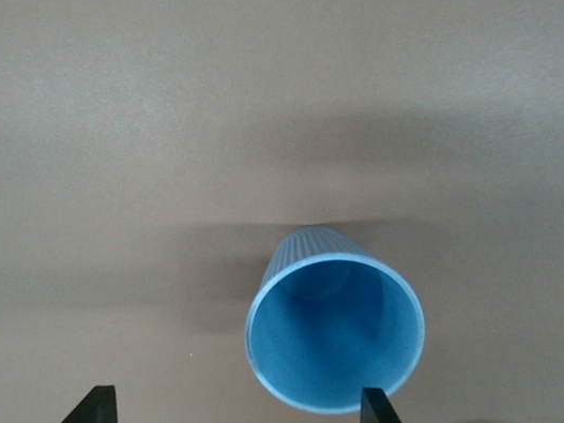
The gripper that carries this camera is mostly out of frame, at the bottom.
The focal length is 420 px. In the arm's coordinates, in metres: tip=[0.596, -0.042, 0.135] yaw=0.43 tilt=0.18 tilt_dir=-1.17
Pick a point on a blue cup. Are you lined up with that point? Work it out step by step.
Blue cup: pixel (336, 328)
Where the gripper would land: (250, 291)
Offset right in the picture ≈ 0.055 m
Offset up in the picture ≈ -0.012 m
Picture right, in the arm's axes = (cos(yaw), sin(yaw)) = (cos(0.43), sin(0.43)) = (0.909, 0.417)
Picture up, in the arm's axes = (-sin(yaw), cos(yaw)) = (-0.417, 0.909)
Move = offset right × picture right + offset up × picture up = 0.055 × (0.909, 0.417) + (-0.012) × (-0.417, 0.909) = (0.055, 0.012) m
Target = tip + move = (0.596, -0.042) + (0.055, 0.012) = (0.651, -0.030) m
Distance to move = √(0.055² + 0.012²) = 0.056 m
Lined up (within 0.02 m)? 0.056 ≥ 0.02, so no
